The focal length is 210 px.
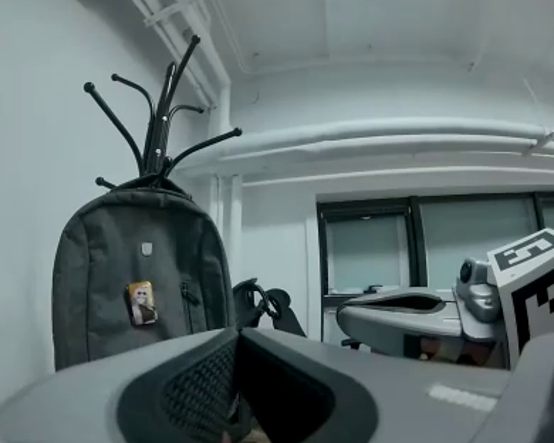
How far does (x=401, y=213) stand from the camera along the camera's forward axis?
6.564 feet

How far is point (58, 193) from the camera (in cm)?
68.2

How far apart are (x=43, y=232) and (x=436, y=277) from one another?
281.9 centimetres

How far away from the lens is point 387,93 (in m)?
1.80

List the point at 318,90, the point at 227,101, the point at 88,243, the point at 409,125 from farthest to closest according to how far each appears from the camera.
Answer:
1. the point at 318,90
2. the point at 227,101
3. the point at 409,125
4. the point at 88,243

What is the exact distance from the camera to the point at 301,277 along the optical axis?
5.587 feet

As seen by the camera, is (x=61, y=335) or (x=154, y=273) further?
(x=154, y=273)

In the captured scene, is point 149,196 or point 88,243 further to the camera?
point 149,196

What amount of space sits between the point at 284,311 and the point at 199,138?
179.6 centimetres

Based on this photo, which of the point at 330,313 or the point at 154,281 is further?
the point at 330,313

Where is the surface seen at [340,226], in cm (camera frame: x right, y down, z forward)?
(61.7, 4.7, 209.7)

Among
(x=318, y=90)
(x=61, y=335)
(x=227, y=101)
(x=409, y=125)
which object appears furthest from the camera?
(x=318, y=90)

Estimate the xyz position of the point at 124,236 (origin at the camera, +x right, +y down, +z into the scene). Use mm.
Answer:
(-255, 25, 304)

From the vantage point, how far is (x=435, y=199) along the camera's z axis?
193.1cm

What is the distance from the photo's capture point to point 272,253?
175.6cm

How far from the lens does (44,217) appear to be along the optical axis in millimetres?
608

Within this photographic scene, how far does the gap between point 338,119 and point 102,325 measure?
6.636ft

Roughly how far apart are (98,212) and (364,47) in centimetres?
274.2

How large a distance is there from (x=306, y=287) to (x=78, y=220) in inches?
64.16

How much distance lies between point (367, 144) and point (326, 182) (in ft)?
1.65

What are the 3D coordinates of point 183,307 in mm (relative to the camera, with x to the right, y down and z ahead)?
(-164, 157, 345)

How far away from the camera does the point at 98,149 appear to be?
0.91m

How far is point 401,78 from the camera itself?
5.986 ft
